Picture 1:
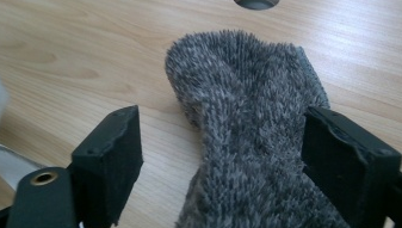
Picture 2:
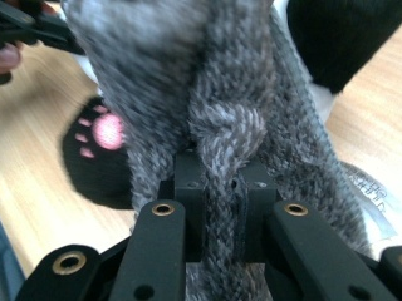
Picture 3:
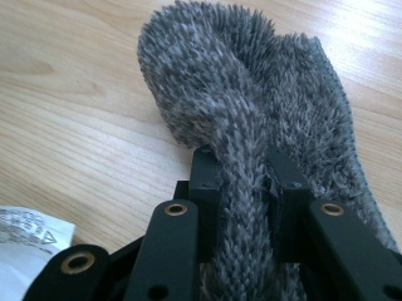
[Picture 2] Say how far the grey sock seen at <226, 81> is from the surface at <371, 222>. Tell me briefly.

About 144 mm.

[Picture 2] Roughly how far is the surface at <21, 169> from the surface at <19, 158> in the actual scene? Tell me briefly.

About 16 mm.

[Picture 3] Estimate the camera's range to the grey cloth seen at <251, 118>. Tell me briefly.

I'd estimate 90 mm.

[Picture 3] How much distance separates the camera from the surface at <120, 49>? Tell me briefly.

179 mm, roughly.

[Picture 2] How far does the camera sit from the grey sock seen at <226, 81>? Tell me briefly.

It's roughly 86 mm from the lens.

